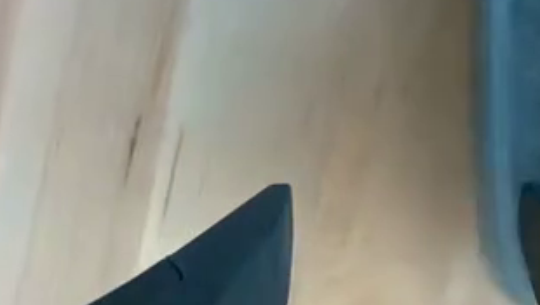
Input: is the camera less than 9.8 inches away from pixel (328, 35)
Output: Yes.
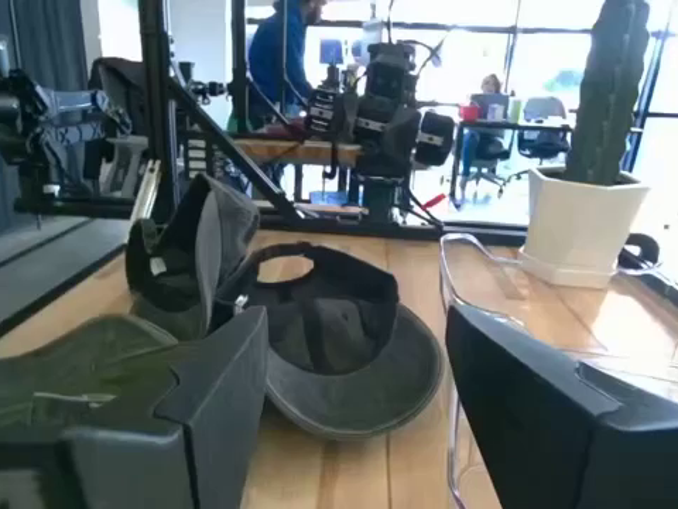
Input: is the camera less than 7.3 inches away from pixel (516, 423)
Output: Yes.
